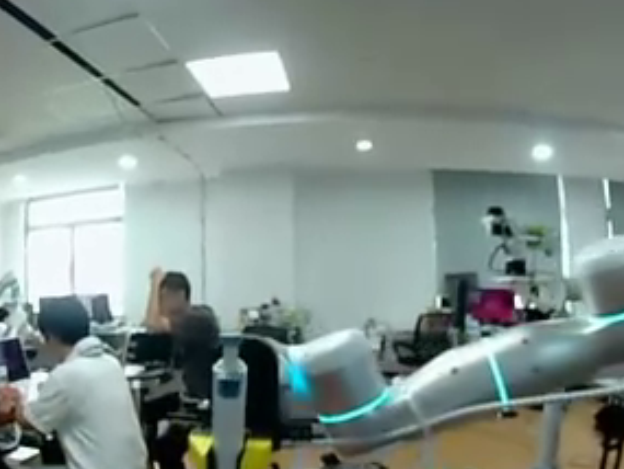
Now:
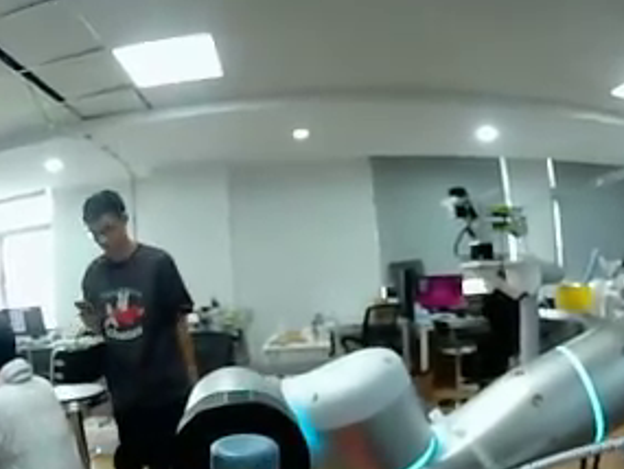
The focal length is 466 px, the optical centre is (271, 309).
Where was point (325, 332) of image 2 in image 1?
[376, 335]
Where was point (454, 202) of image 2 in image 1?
[491, 220]
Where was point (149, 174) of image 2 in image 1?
[219, 175]
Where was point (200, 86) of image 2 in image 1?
[268, 98]
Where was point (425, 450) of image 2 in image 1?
[376, 398]
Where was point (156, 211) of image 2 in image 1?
[224, 211]
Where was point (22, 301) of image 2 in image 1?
[90, 288]
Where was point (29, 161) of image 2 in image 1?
[104, 157]
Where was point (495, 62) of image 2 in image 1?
[547, 84]
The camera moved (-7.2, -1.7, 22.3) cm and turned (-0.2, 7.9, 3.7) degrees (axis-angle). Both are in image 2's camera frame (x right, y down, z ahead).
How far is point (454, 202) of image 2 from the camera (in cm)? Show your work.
Same point in image 1: (491, 220)
Lens distortion: too large to triangulate
Estimated depth ≈ 182.4 cm
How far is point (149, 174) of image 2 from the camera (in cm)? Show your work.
Same point in image 1: (219, 175)
Lens distortion: too large to triangulate
Estimated depth ≈ 473.6 cm
